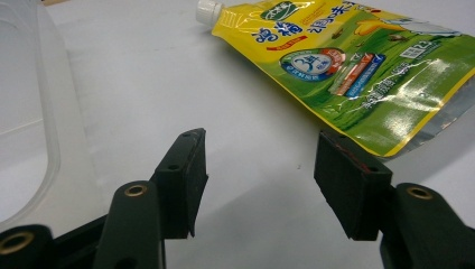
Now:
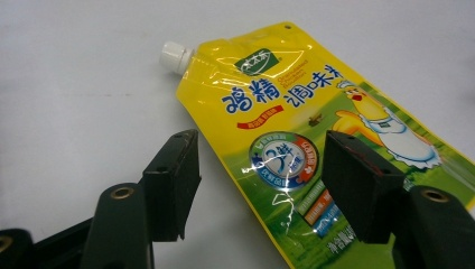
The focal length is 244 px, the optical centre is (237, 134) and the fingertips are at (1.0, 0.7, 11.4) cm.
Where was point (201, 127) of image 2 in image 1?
[237, 48]
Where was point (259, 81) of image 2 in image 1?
[283, 23]
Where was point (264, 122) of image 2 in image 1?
[291, 46]
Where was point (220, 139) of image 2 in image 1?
[252, 56]
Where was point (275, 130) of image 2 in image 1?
[301, 49]
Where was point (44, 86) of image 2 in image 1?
[107, 50]
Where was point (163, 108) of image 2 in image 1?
[201, 52]
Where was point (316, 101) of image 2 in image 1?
[336, 23]
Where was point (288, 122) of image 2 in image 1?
[312, 43]
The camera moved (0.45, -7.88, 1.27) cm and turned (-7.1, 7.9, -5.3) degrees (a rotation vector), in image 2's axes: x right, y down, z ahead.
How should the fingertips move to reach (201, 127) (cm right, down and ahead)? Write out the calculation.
In image 1: (237, 48)
Lens distortion: small
With the camera's turn undone = (237, 48) rotated by (7.1, -7.9, 5.3) degrees = (212, 10)
Disparity in y = 10 − 127 = -117 px
Pixels from centre = 10 − 134 = -124 px
Depth = (focal length × move down − pixels from centre × move ahead) ÷ disparity = (244 × (-7.88) − (-124) × 1.27) ÷ (-117) = (-1922.72 − (-157.48)) ÷ (-117) = -1765.24 ÷ (-117) = 15.1 cm
Right of the camera = (x − centre x) × depth ÷ focal length = (201 − 237) × 15.1 ÷ 244 = -2.2 cm
Down from the camera = (y − centre y) × depth ÷ focal length = (127 − 134) × 15.1 ÷ 244 = -0.4 cm
From the fingertips = (right, down, depth) − fingertips = (-2.2, -0.4, 15.1) − (1.0, 0.7, 11.4) = (-3.2, -1.1, 3.7) cm
Would the fingertips close on that exact spot? no
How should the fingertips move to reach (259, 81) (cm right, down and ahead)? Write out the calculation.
In image 1: (283, 23)
Lens distortion: small
With the camera's turn undone = (283, 23) rotated by (7.1, -7.9, 5.3) degrees = (263, -10)
Disparity in y = -10 − 81 = -91 px
Pixels from centre = -10 − 134 = -144 px
Depth = (focal length × move down − pixels from centre × move ahead) ÷ disparity = (244 × (-7.88) − (-144) × 1.27) ÷ (-91) = (-1922.72 − (-182.88)) ÷ (-91) = -1739.84 ÷ (-91) = 19.1 cm
Right of the camera = (x − centre x) × depth ÷ focal length = (259 − 237) × 19.1 ÷ 244 = 1.7 cm
Down from the camera = (y − centre y) × depth ÷ focal length = (81 − 134) × 19.1 ÷ 244 = -4.1 cm
From the fingertips = (right, down, depth) − fingertips = (1.7, -4.1, 19.1) − (1.0, 0.7, 11.4) = (0.7, -4.8, 7.7) cm
Would the fingertips close on that exact spot? no
